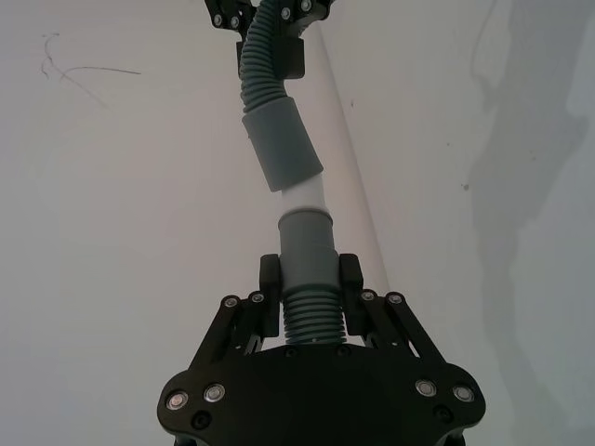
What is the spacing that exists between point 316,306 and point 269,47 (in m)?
0.13

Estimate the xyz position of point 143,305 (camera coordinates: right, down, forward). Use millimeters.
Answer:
(-205, 108, 487)

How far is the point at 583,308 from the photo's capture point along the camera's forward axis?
180mm

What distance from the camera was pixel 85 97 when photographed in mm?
543

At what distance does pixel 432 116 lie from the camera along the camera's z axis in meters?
0.33

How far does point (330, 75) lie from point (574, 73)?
1.588ft

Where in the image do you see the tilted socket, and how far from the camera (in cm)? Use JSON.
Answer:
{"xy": [280, 143], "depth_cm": 17.6}

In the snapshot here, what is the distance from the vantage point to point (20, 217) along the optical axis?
0.48m

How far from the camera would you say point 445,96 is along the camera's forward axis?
1.026ft

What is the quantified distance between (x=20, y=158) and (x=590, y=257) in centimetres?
63.0

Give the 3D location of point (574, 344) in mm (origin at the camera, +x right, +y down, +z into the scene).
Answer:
(141, 61, 183)

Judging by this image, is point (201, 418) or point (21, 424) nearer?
point (201, 418)

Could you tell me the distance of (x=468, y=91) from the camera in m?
0.29

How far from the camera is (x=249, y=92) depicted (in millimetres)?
180

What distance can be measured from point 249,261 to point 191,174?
15.7 centimetres

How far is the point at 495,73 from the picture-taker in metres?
0.26

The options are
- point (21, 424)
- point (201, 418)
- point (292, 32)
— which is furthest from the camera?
point (21, 424)

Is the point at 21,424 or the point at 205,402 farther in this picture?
the point at 21,424
